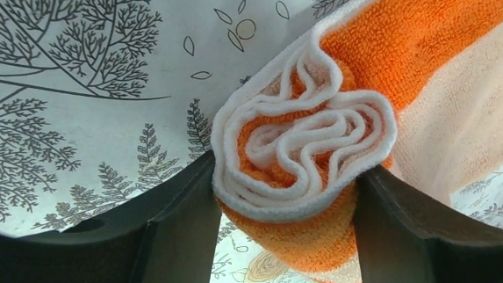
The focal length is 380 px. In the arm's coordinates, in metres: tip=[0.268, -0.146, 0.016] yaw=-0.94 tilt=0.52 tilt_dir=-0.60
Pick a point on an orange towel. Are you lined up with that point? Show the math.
Orange towel: at (453, 68)
Spot straight below the gripper: (286, 154)
Offset right in the picture ≈ 0.080 m
Offset up in the picture ≈ 0.017 m
Picture right, in the arm's axes = (cos(yaw), sin(yaw)) = (cos(-0.94), sin(-0.94)) = (0.590, -0.808)
Picture up, in the arm's axes = (-sin(yaw), cos(yaw)) = (0.808, 0.590)
Move = offset right × picture right + offset up × picture up = 0.080 × (0.590, -0.808) + 0.017 × (0.808, 0.590) = (0.061, -0.055) m
New position = tip + move = (0.268, -0.146) + (0.061, -0.055) = (0.329, -0.201) m
Length of the move = √(0.061² + (-0.055)²) = 0.082 m
Lined up (within 0.02 m)? 0.082 ≥ 0.02, so no
